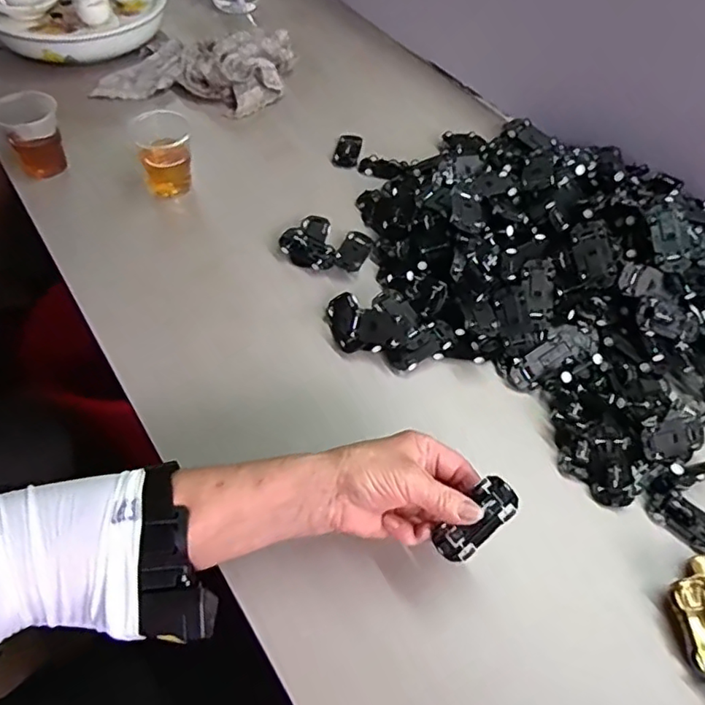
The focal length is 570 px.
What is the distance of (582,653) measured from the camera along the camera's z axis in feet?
1.31

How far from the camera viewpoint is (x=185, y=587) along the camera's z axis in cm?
36.6

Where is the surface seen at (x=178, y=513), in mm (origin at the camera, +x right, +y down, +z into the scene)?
(-111, 103, 363)

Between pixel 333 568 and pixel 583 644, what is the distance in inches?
7.27

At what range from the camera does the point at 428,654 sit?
0.40 metres

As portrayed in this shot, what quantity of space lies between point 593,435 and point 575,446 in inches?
0.68

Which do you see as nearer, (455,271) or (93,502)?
(93,502)

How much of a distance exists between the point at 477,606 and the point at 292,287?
0.34 m

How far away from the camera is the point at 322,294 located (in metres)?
0.57

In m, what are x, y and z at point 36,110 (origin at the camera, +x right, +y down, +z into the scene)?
(-0.342, -0.262, 0.616)

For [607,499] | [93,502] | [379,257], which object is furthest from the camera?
[379,257]

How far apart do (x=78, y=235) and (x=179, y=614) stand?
17.83 inches

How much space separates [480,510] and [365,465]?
0.271 feet

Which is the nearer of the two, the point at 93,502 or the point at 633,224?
the point at 93,502

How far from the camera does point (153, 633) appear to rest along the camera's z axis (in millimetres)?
356

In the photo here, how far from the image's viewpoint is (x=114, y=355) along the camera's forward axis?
1.787ft

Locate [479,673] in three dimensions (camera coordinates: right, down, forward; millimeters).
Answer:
(88, 221, 392)

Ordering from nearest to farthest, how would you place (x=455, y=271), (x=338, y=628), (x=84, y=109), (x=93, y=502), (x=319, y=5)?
(x=93, y=502)
(x=338, y=628)
(x=455, y=271)
(x=84, y=109)
(x=319, y=5)

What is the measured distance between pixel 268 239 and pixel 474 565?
38.5cm

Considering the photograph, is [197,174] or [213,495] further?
[197,174]

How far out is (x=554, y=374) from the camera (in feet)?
1.69

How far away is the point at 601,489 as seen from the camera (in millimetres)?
463

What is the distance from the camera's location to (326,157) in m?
0.71
